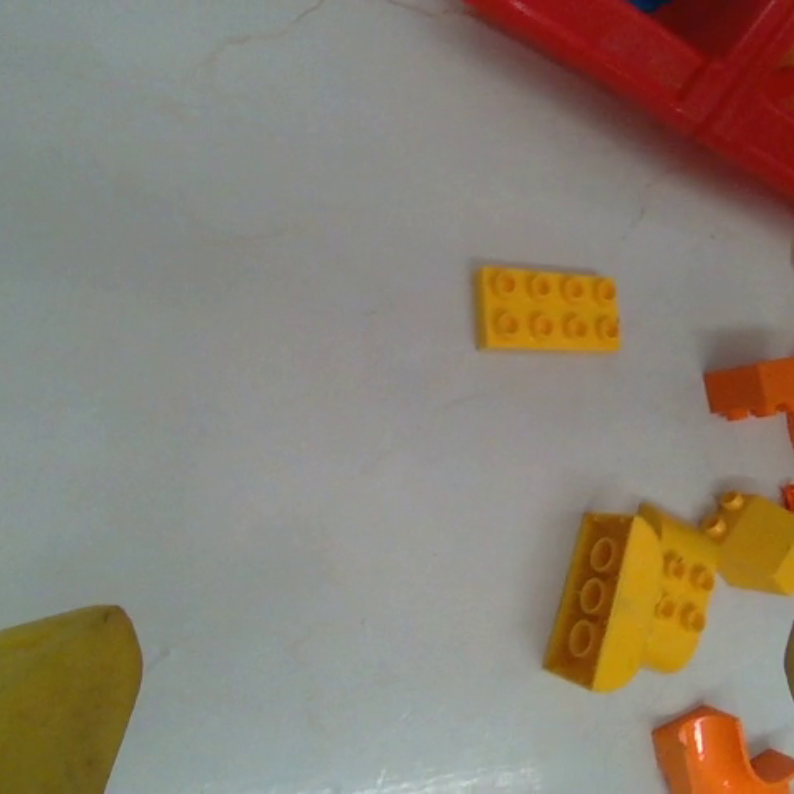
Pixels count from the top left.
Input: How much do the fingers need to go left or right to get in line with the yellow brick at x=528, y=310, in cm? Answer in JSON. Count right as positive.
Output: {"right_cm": 2.8}
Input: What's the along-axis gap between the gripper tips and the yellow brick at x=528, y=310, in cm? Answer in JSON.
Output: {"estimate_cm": 17.6}
